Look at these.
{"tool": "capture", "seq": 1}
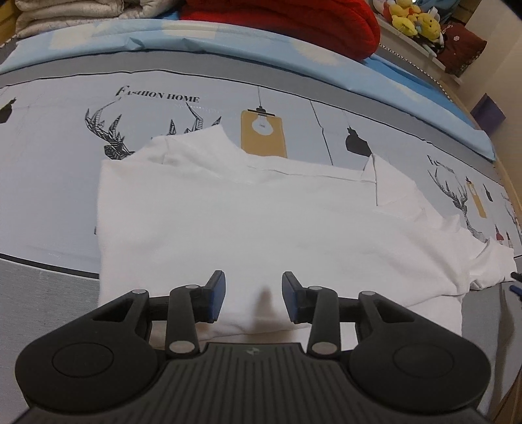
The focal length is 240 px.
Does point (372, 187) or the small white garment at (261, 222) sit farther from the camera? point (372, 187)
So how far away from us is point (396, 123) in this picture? 0.458 meters
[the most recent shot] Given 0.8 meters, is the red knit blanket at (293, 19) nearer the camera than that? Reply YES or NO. YES
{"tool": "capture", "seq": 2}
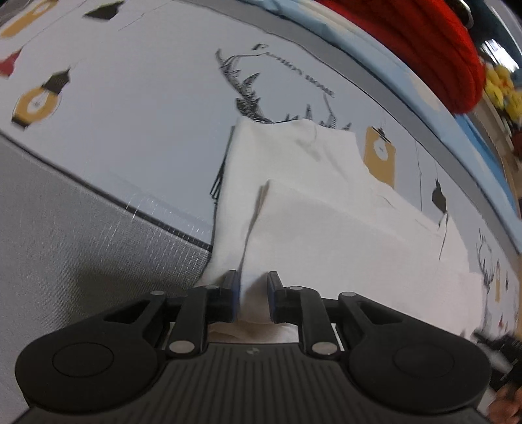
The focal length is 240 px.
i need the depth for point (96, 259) 0.143 meters
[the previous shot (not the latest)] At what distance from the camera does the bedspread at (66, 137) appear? 0.222 meters
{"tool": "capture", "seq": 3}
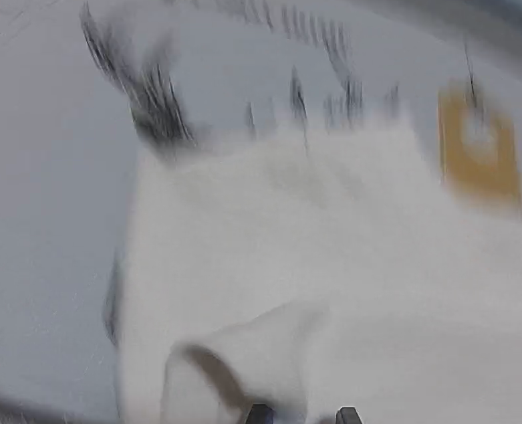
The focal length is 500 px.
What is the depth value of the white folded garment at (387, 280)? 0.218 meters
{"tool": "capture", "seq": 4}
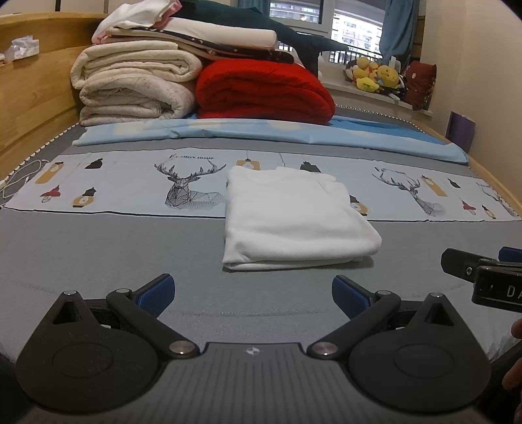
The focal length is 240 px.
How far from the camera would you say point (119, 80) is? 0.743 meters
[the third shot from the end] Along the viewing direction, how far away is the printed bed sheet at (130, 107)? 0.181 meters
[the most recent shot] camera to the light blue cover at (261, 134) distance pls 0.782 meters
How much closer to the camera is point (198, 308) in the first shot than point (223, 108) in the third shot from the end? 0.121 meters
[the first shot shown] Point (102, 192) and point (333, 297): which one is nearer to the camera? point (333, 297)
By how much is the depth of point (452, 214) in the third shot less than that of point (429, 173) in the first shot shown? 0.152 meters
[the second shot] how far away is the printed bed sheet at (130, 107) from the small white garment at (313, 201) 0.186 meters
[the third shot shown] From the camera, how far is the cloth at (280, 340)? 0.189 meters
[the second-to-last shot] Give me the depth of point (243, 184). 0.227 meters
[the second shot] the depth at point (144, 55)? 0.200 meters
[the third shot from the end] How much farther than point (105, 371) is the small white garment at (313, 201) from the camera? 0.163 meters
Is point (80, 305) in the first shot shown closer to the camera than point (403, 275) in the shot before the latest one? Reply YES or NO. YES
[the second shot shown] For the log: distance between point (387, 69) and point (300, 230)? 0.435 meters
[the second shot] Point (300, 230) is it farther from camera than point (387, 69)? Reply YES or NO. NO
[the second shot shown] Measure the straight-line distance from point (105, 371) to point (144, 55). 0.280 meters
